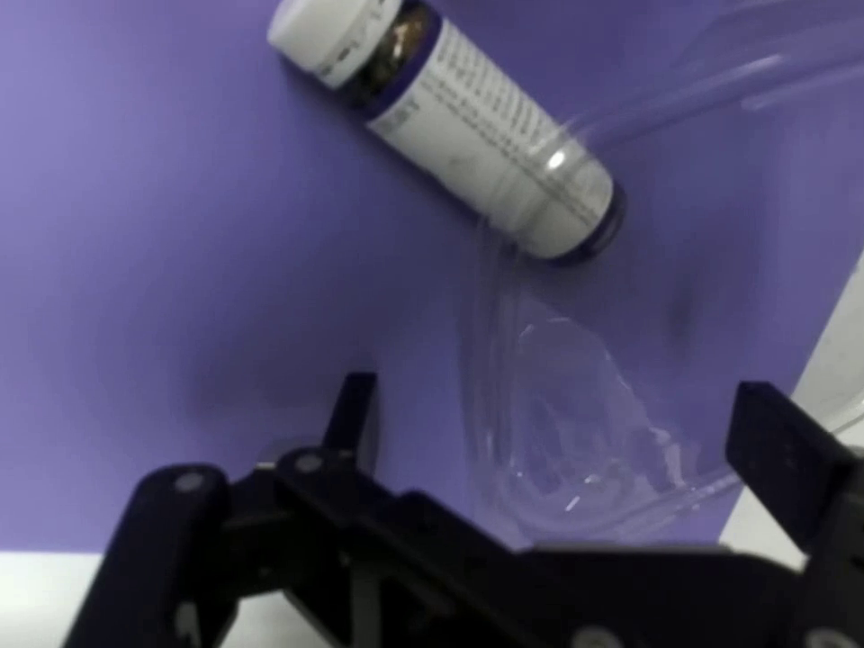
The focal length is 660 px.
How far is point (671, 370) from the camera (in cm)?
20.4
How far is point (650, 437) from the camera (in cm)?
21.0
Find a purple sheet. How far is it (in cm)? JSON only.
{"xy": [153, 246], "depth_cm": 12.8}
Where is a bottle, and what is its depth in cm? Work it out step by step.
Position in the image: (428, 93)
Edge pixels: (411, 161), (494, 64)
Size in the image = √((494 − 411)² + (161 − 64)²) = 128 px
True size ≈ 2.4 cm
Distance from the camera = focal length × true size / size in the image = 660 × 2.4 / 128 = 12.4 cm
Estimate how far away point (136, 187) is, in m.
0.12
